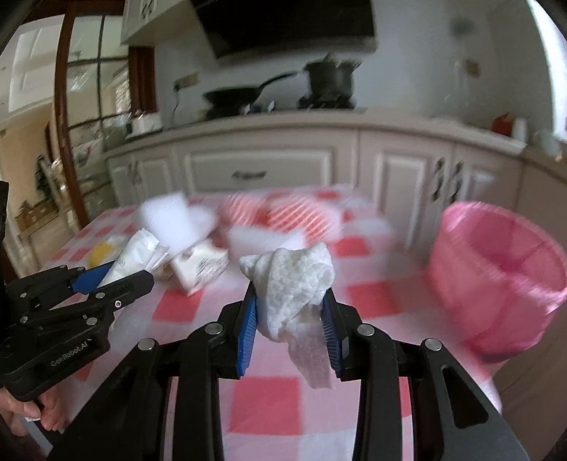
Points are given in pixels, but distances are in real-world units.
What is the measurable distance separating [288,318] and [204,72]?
165.1cm

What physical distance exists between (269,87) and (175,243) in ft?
4.015

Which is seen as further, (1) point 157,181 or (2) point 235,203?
(1) point 157,181

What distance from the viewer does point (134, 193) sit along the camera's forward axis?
1.134m

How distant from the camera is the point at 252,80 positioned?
3.687ft

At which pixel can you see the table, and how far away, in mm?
(264, 399), 146 mm

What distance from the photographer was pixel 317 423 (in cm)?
12.4

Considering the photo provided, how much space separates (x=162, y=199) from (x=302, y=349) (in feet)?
0.727

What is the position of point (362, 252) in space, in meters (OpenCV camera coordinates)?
(0.116, 0.032, 0.318)

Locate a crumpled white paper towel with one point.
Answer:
(294, 283)

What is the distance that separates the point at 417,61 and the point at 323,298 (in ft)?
4.243

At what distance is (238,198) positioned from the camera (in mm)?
351

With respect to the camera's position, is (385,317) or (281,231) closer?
(385,317)

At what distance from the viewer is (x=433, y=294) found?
22.6cm

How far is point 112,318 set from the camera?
0.340ft

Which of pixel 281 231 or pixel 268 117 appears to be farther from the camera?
pixel 268 117

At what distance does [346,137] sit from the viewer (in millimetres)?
609

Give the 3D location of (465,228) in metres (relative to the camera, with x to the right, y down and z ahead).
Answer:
(0.309, -0.004, 0.291)

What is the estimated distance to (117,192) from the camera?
4.008 feet
